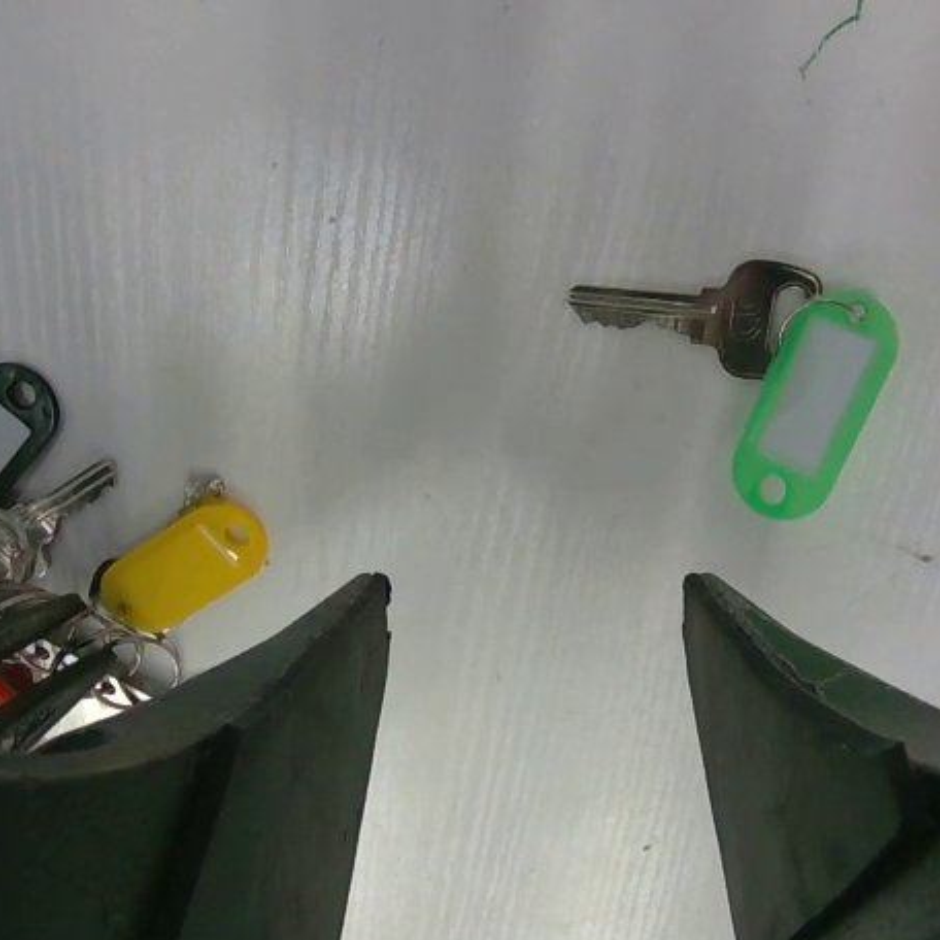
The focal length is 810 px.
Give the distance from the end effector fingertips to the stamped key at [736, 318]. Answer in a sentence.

The stamped key at [736, 318] is 7.2 centimetres away.

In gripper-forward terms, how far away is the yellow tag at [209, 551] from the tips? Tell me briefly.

The yellow tag at [209, 551]: 3.4 centimetres.

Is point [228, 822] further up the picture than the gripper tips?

No.

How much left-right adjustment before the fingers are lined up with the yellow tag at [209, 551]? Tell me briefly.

8.2 centimetres left, more or less.

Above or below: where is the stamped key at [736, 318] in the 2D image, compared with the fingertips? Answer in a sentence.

The stamped key at [736, 318] appears above the fingertips in the 2D image.

